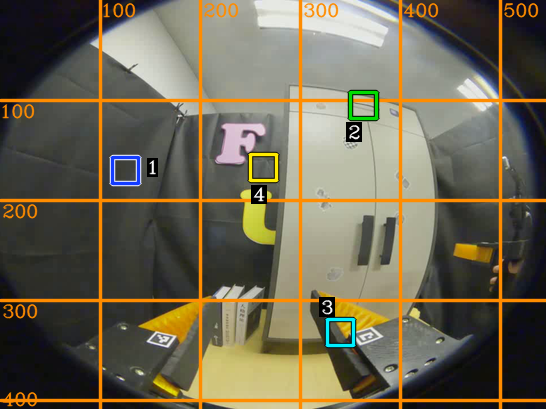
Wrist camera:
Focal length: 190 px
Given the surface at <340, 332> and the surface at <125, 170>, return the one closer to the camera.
The surface at <340, 332>.
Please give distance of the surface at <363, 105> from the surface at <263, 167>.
0.740 m.
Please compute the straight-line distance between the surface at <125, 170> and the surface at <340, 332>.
1.159 m.
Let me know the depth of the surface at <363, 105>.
0.534 m.
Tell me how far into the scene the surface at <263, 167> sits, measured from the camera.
1.129 m.
